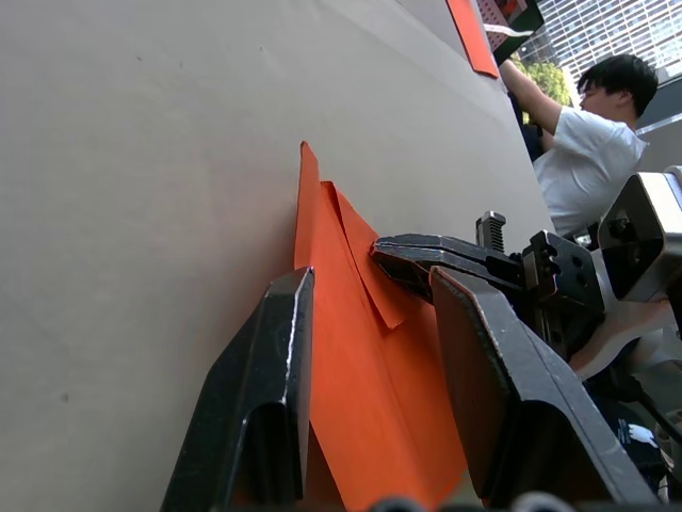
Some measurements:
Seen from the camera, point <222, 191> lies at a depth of 13.7cm.
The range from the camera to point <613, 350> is 19.5cm.
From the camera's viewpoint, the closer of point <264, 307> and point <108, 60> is point <264, 307>.
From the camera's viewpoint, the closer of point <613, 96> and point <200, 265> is point <200, 265>.
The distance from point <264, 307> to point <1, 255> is 6.0cm.
